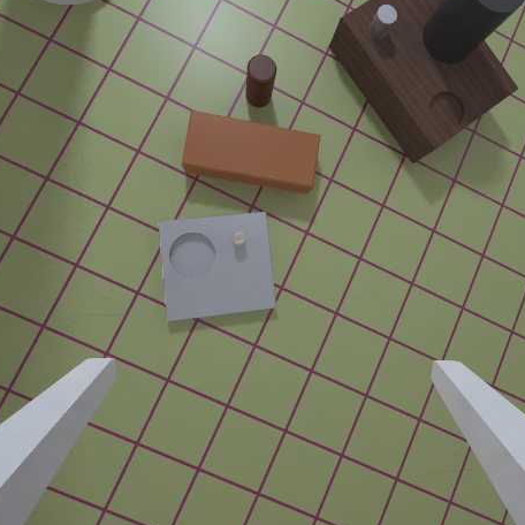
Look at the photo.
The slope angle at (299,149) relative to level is 0 degrees.
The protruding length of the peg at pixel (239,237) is 1.2cm.
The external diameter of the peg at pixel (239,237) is 0.9cm.
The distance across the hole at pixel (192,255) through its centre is 3.4cm.
